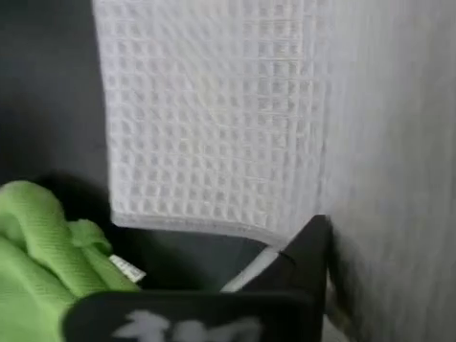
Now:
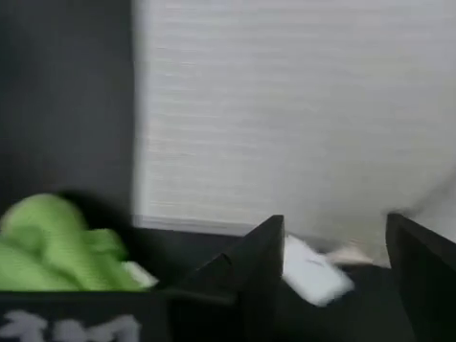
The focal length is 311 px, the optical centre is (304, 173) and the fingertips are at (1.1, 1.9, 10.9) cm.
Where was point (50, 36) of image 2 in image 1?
out of view
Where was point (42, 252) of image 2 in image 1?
[26, 245]
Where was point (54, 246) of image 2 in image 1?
[31, 240]
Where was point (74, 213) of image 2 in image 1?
[51, 202]
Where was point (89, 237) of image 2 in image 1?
[68, 229]
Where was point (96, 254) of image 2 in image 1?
[77, 248]
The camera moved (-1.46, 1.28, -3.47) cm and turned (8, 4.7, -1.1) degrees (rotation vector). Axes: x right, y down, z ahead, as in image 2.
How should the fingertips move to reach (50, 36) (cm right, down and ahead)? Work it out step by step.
In image 1: out of view, so can't triangulate
Estimated depth ≈ 20.9 cm
Right of the camera ≈ -17.3 cm
Down from the camera ≈ -9.3 cm
Offset = (right, down, depth) − fingertips = (-17.3, -9.3, 20.9) − (1.1, 1.9, 10.9) = (-18.4, -11.2, 10.0) cm
Would closing now pinch that exact spot? no
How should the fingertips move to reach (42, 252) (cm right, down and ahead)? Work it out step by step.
In image 1: (26, 245)
Lens distortion: small
Corrected for the turn = (26, 245) rotated by (-8, -4.7, 1.1) degrees = (-40, 295)
Parallax in x = -40 − 42 = -82 px
Pixels from centre = -40 − 304 = -344 px
Depth = (focal length × move right − pixels from centre × move ahead) ÷ parallax = (311 × (-1.46) − (-344) × (-3.47)) ÷ (-82) = (-454.06 − 1193.68) ÷ (-82) = -1647.74 ÷ (-82) = 20.1 cm
Right of the camera ≈ -17.2 cm
Down from the camera ≈ 5.2 cm
Offset = (right, down, depth) − fingertips = (-17.2, 5.2, 20.1) − (1.1, 1.9, 10.9) = (-18.3, 3.3, 9.2) cm
Would closing now pinch that exact spot? no
